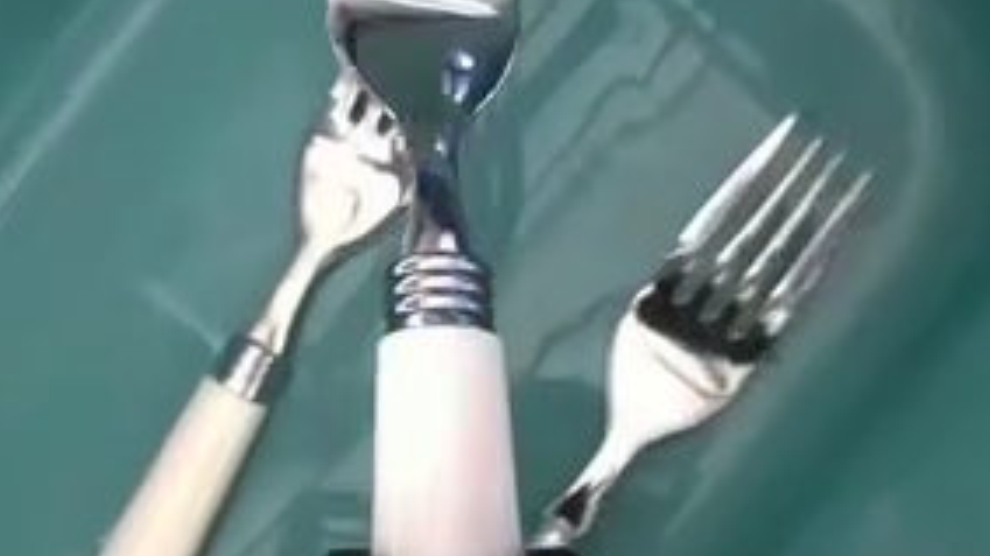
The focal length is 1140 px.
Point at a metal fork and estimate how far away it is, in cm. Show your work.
Location: (736, 278)
Opposite edges: (632, 307), (742, 387)
Apparent size = √((742 − 632)² + (387 − 307)²) = 136 px
True size ≈ 2.3 cm
Depth = focal length × true size / apparent size = 1140 × 2.3 / 136 = 19.3 cm
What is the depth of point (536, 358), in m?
0.20
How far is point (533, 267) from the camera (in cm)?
20.4
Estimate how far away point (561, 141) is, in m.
0.20
